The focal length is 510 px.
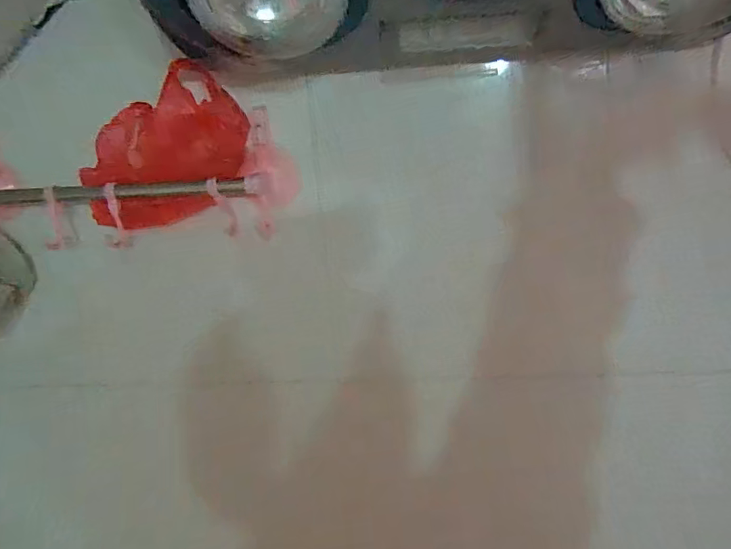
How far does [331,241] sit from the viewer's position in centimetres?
57.8

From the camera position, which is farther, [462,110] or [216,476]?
[216,476]

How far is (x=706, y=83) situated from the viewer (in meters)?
0.481

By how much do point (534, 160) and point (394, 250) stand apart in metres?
0.182

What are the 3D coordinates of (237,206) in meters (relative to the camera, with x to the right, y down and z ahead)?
(-0.138, -0.075, 0.543)

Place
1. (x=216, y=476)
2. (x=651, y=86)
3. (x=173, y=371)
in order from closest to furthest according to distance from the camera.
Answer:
(x=651, y=86), (x=173, y=371), (x=216, y=476)

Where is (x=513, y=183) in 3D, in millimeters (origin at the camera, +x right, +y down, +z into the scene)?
(164, -103, 563)

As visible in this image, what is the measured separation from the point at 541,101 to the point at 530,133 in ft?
0.108

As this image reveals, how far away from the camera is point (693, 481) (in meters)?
0.692

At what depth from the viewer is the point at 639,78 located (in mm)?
489

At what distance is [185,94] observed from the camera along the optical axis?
0.514 m

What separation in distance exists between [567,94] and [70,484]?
955 millimetres

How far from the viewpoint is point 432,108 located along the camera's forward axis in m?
0.539

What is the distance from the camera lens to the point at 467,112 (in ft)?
1.774

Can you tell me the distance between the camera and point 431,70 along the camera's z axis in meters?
0.520

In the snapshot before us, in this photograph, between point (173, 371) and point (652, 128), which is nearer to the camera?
point (652, 128)

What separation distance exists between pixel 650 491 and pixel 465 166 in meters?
0.526

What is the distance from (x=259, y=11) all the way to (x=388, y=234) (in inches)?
10.63

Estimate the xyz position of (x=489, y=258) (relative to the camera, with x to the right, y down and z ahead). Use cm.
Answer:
(14.3, -2.0, 58.9)

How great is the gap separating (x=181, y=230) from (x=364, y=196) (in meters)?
0.211

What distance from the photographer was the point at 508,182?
56.4 centimetres

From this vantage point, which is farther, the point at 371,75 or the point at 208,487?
the point at 208,487

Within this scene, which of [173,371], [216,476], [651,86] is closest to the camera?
[651,86]
